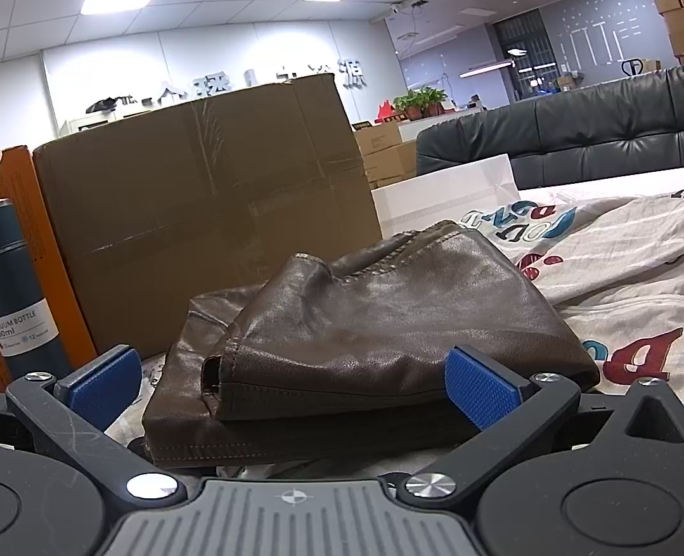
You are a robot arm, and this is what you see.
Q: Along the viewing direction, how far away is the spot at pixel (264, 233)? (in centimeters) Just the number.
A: 57.6
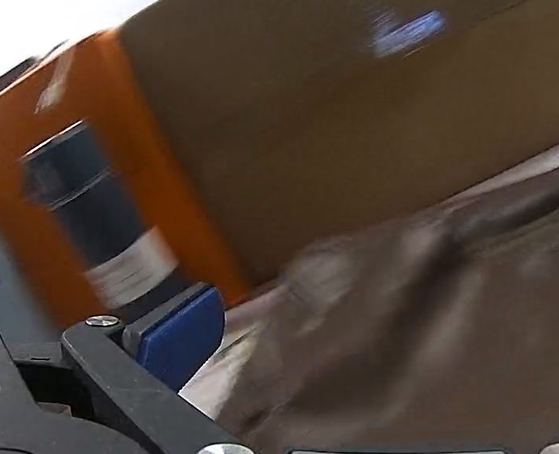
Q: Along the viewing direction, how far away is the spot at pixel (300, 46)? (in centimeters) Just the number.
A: 47.7
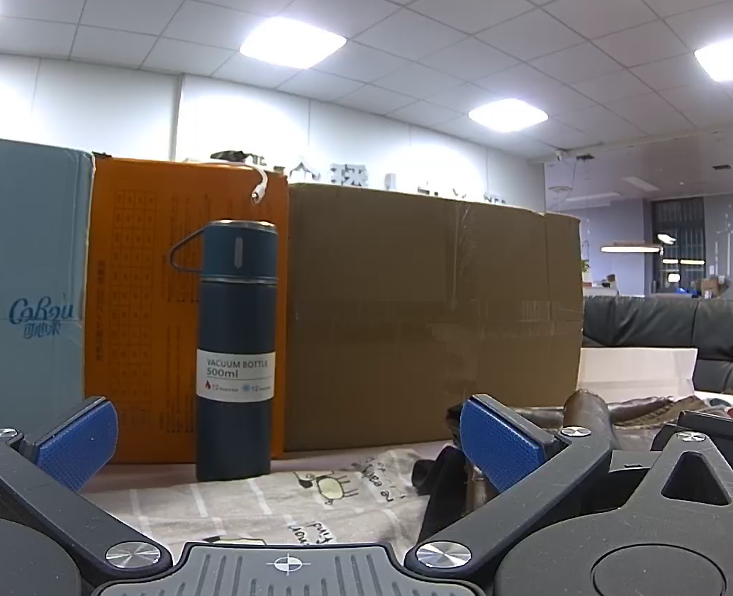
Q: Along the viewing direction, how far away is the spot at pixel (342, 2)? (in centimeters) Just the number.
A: 282.7
